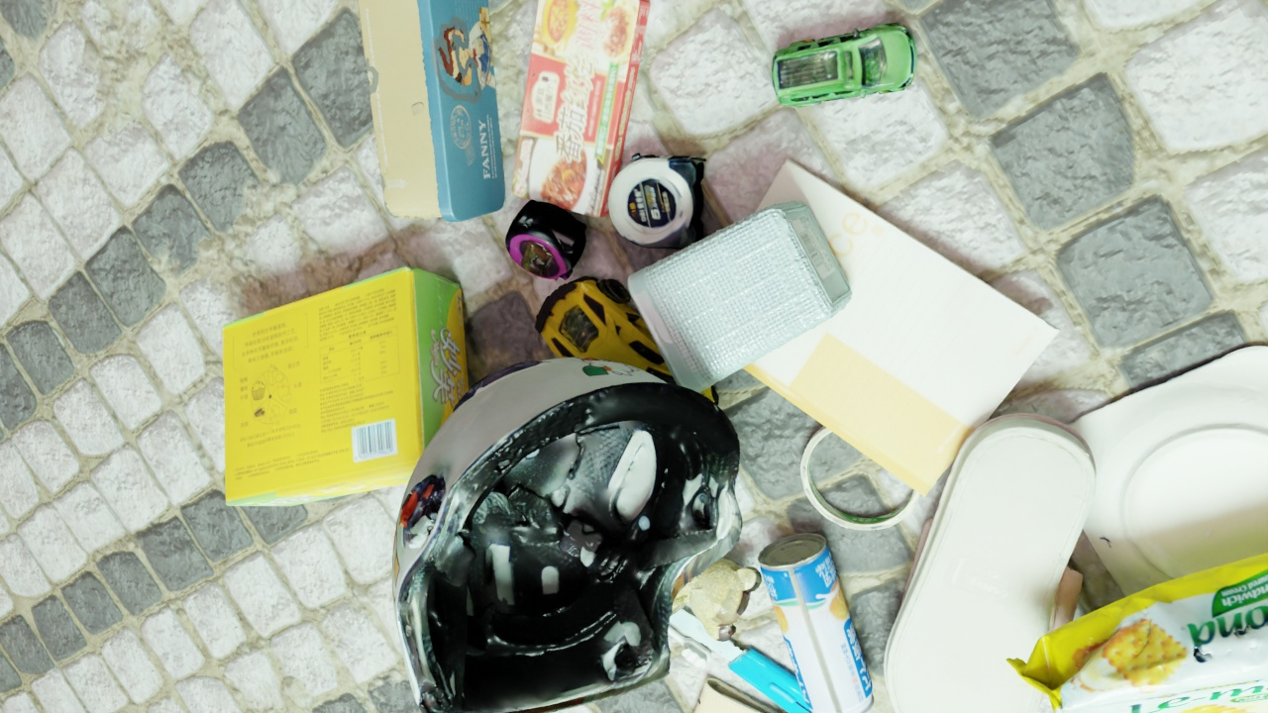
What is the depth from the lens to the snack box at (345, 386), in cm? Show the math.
Edges: (223, 386), (468, 386)
Actual size parallel to the image plane ≈ 19.9 cm
Apparent size = 468 - 223 = 245 px
Focal length ≈ 910 px
Depth = focal length * actual size / apparent size = 910 * 19.9 / 245 = 73.9 cm
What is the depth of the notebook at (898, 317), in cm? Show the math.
Edges: (758, 207), (1020, 381)
Actual size parallel to the image plane ≈ 21.4 cm
Apparent size = sqrt((1020 - 758)^2 + (381 - 207)^2) = 315 px
Depth = focal length * actual size / apparent size = 910 * 21.4 / 315 = 61.8 cm
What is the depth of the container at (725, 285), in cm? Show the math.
Edges: (655, 339), (830, 246)
Actual size parallel to the image plane ≈ 13.1 cm
Apparent size = sqrt((830 - 655)^2 + (339 - 246)^2) = 198 px
Depth = focal length * actual size / apparent size = 910 * 13.1 / 198 = 60.2 cm
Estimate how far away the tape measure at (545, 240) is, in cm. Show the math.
Edges: (511, 223), (580, 258)
Actual size parallel to the image plane ≈ 5.7 cm
Apparent size = sqrt((580 - 511)^2 + (258 - 223)^2) = 77 px
Depth = focal length * actual size / apparent size = 910 * 5.7 / 77 = 67.4 cm
